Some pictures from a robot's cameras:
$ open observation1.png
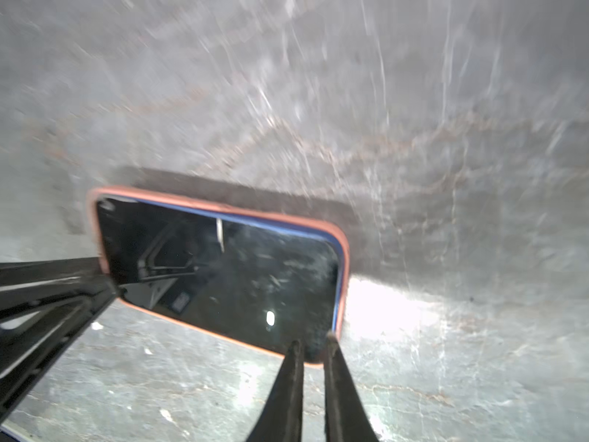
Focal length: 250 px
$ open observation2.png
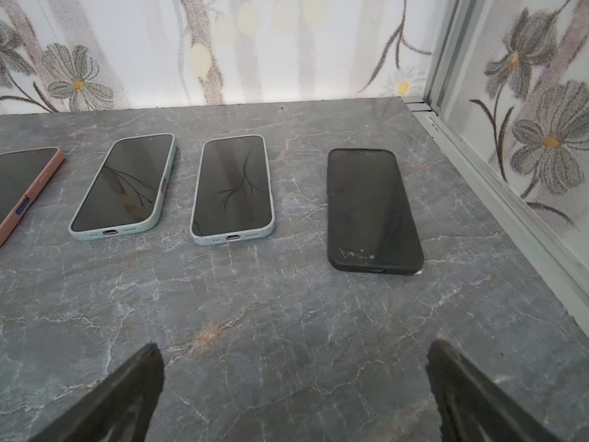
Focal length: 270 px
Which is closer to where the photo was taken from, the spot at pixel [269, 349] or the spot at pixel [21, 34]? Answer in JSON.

{"result": "spot at pixel [269, 349]"}

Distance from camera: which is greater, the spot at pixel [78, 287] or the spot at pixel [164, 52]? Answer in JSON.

{"result": "spot at pixel [164, 52]"}

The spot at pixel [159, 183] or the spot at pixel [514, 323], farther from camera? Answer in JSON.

{"result": "spot at pixel [159, 183]"}

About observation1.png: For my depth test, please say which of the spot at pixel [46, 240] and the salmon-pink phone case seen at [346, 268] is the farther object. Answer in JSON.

{"result": "spot at pixel [46, 240]"}

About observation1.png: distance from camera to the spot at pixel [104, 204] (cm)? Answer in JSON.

{"result_cm": 15.6}

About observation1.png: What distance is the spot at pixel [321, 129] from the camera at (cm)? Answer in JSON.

{"result_cm": 11.2}

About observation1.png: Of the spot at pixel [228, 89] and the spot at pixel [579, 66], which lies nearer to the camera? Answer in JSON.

{"result": "spot at pixel [579, 66]"}

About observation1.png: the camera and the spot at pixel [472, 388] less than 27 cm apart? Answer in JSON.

{"result": true}

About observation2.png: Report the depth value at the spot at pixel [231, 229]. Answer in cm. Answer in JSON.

{"result_cm": 23.1}

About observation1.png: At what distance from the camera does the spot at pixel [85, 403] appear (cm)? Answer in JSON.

{"result_cm": 24.1}

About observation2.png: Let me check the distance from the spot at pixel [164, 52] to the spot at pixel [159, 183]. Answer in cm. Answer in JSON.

{"result_cm": 26.1}

